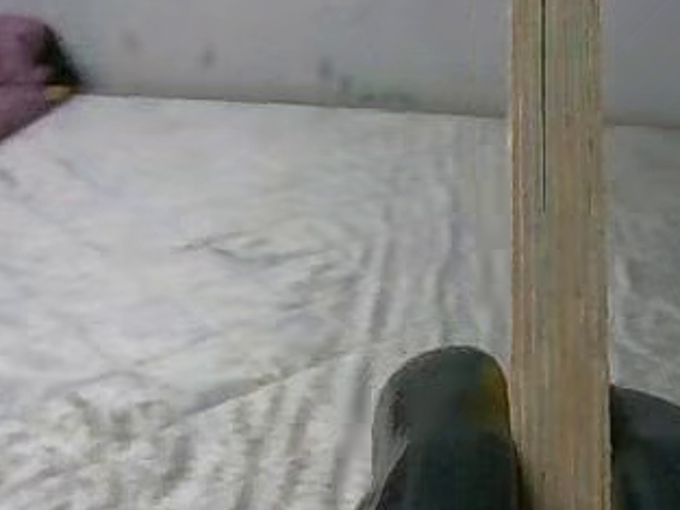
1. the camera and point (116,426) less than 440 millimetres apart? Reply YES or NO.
NO
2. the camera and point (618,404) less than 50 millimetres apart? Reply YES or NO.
NO
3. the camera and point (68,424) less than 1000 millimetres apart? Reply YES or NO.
YES
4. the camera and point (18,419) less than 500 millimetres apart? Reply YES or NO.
NO
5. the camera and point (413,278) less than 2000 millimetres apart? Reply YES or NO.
YES
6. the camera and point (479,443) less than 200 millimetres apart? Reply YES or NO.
YES
